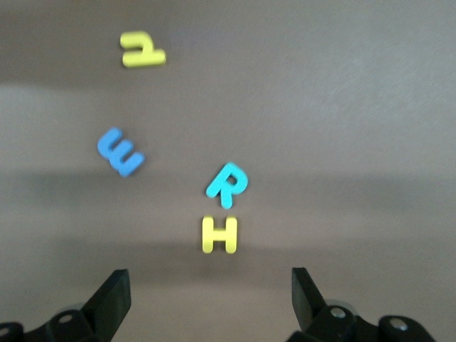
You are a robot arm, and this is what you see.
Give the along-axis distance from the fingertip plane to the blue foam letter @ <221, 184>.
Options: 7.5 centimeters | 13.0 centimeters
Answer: 7.5 centimeters
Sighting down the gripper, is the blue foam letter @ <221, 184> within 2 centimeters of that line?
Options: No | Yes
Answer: No
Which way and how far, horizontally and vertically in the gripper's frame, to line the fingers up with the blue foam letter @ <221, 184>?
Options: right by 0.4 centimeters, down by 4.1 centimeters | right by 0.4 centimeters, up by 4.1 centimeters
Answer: right by 0.4 centimeters, up by 4.1 centimeters
